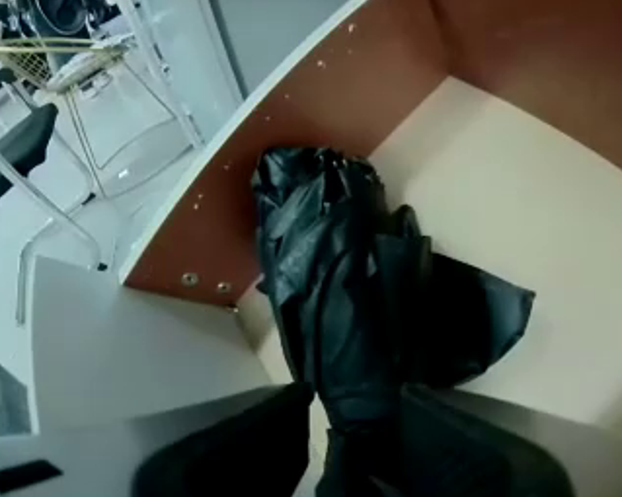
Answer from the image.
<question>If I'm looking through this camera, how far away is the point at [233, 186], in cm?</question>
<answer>It's 18 centimeters away.</answer>
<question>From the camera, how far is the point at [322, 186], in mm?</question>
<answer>It's about 134 millimeters away.</answer>
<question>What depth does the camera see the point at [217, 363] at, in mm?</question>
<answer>189 millimeters, roughly.</answer>
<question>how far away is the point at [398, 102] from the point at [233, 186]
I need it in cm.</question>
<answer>My estimate is 13 centimeters.</answer>
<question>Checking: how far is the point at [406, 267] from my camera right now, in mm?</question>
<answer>124 millimeters.</answer>
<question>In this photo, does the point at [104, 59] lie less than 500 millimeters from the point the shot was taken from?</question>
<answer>no</answer>
